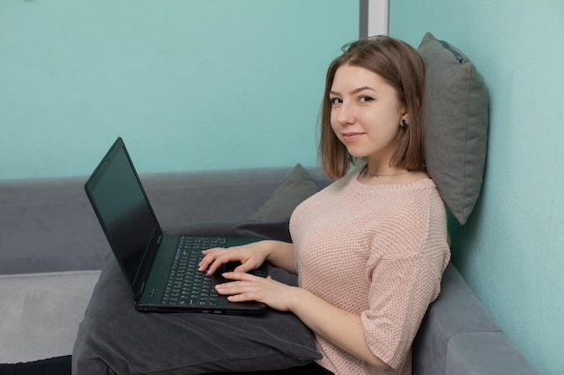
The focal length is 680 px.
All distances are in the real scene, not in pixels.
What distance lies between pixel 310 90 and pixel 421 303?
4.44ft

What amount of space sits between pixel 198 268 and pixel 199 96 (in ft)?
3.35

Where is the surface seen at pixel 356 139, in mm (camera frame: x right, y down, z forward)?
(142, -91, 1292)

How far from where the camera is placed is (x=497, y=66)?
119 cm

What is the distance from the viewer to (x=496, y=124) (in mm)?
1200

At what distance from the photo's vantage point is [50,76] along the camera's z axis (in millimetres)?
2303

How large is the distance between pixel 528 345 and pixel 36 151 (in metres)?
1.84

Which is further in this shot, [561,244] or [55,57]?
[55,57]

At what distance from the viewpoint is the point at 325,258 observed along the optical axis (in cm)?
126

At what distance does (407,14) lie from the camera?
1982mm

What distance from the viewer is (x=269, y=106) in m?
2.38

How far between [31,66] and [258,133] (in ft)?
2.63

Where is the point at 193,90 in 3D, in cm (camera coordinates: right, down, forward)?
(-31, -34, 234)

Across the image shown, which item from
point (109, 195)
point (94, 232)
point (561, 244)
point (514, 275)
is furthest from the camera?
point (94, 232)

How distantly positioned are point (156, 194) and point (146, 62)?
0.48 meters

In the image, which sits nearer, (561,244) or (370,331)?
(561,244)

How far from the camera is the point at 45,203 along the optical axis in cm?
211

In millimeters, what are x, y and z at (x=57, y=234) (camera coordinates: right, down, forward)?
(-706, 147, 2129)

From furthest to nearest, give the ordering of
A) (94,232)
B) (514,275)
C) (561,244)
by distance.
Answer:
(94,232), (514,275), (561,244)

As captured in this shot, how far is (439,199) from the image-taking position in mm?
1260

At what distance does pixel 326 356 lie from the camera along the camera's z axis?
4.26 ft

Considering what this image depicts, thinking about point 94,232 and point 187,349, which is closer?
point 187,349

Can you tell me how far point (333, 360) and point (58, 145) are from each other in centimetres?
147
